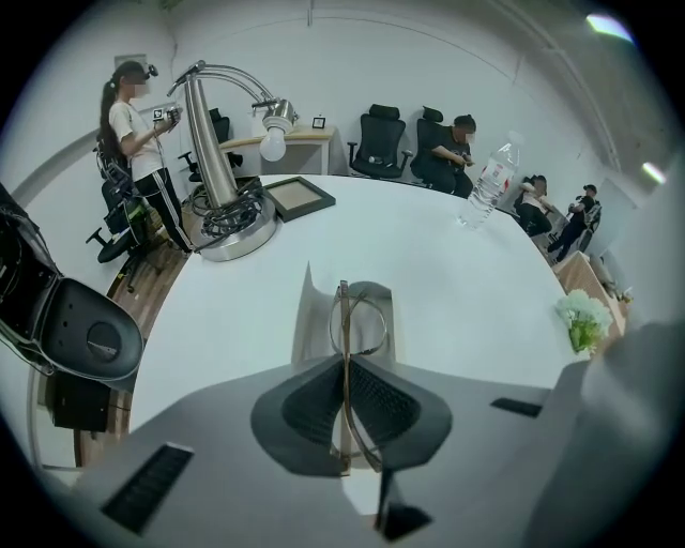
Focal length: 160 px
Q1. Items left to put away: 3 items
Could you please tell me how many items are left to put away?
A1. 3 items

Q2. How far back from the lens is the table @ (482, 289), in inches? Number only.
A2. 8.3

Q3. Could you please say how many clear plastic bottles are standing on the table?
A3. There is one clear plastic bottle on the table.

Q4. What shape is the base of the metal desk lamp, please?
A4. Round, like a disc

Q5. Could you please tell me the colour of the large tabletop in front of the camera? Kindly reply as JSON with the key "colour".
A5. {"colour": "white"}

